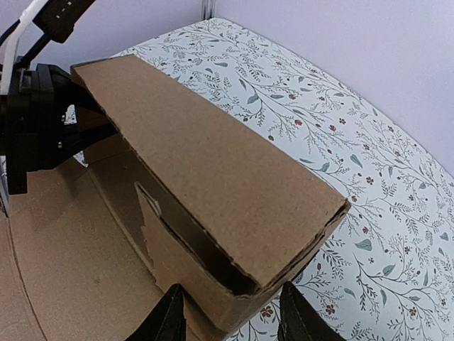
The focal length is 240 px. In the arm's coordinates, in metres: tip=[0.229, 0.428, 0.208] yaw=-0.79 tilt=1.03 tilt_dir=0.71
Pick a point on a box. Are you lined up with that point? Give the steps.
Box: at (185, 199)
Spot straight below the gripper: (230, 293)
Gap right in the image ≈ -0.016 m
Gap up in the image ≈ 0.022 m
Image right, in the arm's axes = (cos(yaw), sin(yaw)) = (cos(-0.79), sin(-0.79)) = (0.704, -0.710)
Image up, in the arm's axes = (-sin(yaw), cos(yaw)) = (0.710, 0.704)
Move = gap right · image right + gap up · image up = -0.016 · (0.704, -0.710) + 0.022 · (0.710, 0.704) = (0.004, 0.027) m
Target = tip + move = (0.229, 0.428) + (0.004, 0.027) = (0.233, 0.455) m
Distance to move = √(0.004² + 0.027²) = 0.027 m
Lined up (within 0.02 m)? 0.027 ≥ 0.02, so no
